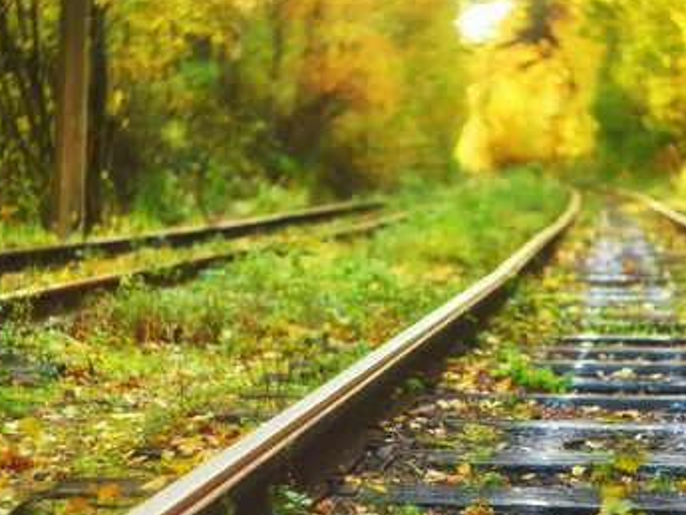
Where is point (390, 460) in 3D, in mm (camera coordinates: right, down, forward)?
(181, 768, 4155)

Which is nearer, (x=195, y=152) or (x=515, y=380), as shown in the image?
(x=515, y=380)

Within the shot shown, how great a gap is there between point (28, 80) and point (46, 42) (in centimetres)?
53

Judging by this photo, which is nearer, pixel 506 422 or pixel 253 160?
pixel 506 422

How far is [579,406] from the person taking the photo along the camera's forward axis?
5130 mm

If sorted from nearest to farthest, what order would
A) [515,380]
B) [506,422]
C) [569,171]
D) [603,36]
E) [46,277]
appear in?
[506,422]
[515,380]
[46,277]
[603,36]
[569,171]

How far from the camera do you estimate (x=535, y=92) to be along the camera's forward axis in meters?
55.8

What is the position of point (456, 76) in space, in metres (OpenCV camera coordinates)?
(3.73, -5.94, 36.19)

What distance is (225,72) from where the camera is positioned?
23061 millimetres

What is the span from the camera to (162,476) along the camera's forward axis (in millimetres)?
4055

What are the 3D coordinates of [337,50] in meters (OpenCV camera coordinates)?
(-0.12, -4.87, 26.25)

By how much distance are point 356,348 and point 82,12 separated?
27.0 ft

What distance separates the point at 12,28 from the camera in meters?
14.3

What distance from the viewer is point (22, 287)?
8.65m

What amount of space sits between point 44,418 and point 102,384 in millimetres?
722

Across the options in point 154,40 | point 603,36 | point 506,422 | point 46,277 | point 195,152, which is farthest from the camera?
point 603,36

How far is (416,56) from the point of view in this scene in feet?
105

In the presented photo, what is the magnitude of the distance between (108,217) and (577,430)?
12595 mm

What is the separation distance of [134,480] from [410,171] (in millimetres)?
31897

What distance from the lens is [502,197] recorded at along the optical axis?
1007 inches

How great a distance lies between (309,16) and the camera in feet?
82.1

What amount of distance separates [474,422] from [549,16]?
52.3m

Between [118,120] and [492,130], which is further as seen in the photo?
[492,130]
